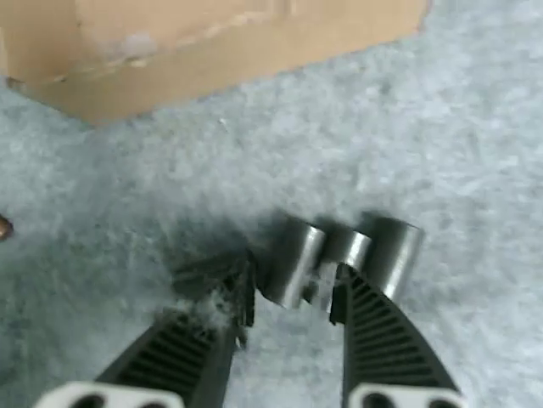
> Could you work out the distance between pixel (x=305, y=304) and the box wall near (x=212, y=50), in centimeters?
10.5
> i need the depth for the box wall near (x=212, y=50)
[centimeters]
13.3
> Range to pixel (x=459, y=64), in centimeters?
16.1
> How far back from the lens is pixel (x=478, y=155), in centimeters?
15.7
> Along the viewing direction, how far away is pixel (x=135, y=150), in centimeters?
17.4
